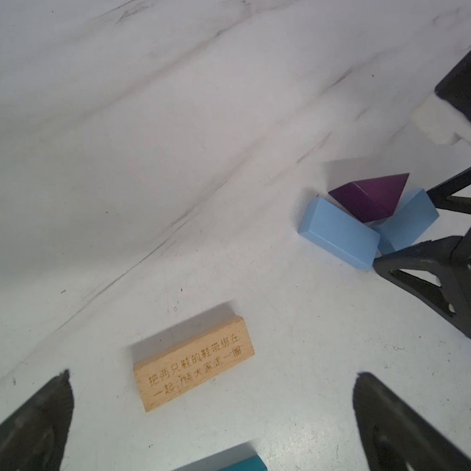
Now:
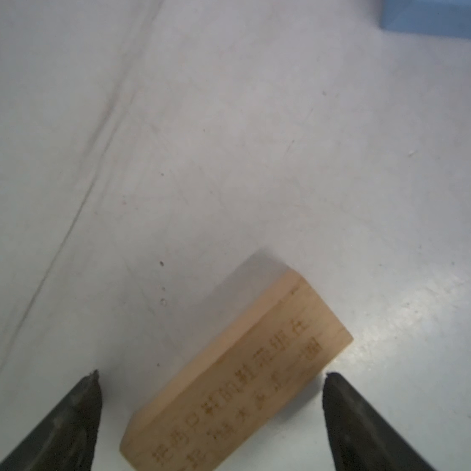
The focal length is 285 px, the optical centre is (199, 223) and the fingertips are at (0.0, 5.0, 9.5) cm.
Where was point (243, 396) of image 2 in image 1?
[200, 363]
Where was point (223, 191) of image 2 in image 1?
[219, 269]
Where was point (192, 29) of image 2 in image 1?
[230, 200]
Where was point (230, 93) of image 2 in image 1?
[236, 231]
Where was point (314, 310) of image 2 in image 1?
[242, 333]
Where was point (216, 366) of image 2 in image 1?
[193, 344]
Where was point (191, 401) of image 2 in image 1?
[177, 357]
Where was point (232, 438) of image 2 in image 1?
[189, 383]
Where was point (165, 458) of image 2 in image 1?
[154, 382]
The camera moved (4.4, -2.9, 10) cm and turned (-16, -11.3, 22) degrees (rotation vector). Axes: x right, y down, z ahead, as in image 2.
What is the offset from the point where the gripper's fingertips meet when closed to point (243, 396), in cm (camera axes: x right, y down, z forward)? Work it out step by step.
Same point in image 1: (200, 363)
Lens distortion: small
With the camera's turn undone = (200, 363) rotated by (16, 11.3, -22) degrees = (289, 259)
Parallax in y = 259 - 396 = -137 px
Pixels from centre = 259 - 223 = 36 px
Depth = (focal length * move down - pixels from centre * move ahead) / parallax = (285 * (-2.9) - 36 * 10) / (-137) = (-826.5 - 360) / (-137) = -1186.5 / (-137) = 8.7 cm
Right of the camera ~ 1.3 cm
Down from the camera ~ 5.0 cm
Offset = (right, down, depth) - fingertips = (1.3, 5.0, 8.7) - (0.0, 5.0, 9.5) = (1.3, 0.0, -0.8) cm
Is that point where the fingertips would close? yes
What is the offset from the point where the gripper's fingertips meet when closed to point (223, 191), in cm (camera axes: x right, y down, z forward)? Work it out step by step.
Same point in image 1: (219, 269)
Lens distortion: small
With the camera's turn undone = (219, 269) rotated by (16, 11.3, -22) degrees = (277, 168)
Parallax in x = 277 - 223 = 54 px
Pixels from centre = 277 - 199 = 78 px
Depth = (focal length * move right - pixels from centre * move ahead) / parallax = (285 * 4.4 - 78 * 10) / 54 = (1254 - 780) / 54 = 474 / 54 = 8.8 cm
Right of the camera = (x - centre x) * depth / focal length = (223 - 199) * 8.8 / 285 = 0.7 cm
Down from the camera = (y - centre y) * depth / focal length = (191 - 223) * 8.8 / 285 = -1.0 cm
Offset = (right, down, depth) - fingertips = (0.7, -1.0, 8.8) - (0.0, 5.0, 9.5) = (0.7, -6.0, -0.7) cm
Is that point where the fingertips would close? no
